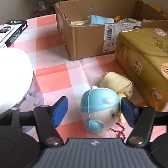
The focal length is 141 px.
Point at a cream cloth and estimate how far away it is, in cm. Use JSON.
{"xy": [117, 84], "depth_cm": 18.3}
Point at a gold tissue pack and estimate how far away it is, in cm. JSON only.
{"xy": [158, 64], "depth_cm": 16.1}
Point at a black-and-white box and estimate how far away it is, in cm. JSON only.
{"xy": [5, 36], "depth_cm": 28.2}
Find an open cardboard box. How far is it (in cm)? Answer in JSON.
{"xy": [89, 37], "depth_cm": 22.6}
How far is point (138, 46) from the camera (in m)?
0.188
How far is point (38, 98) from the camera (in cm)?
16.5
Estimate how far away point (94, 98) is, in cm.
14.2
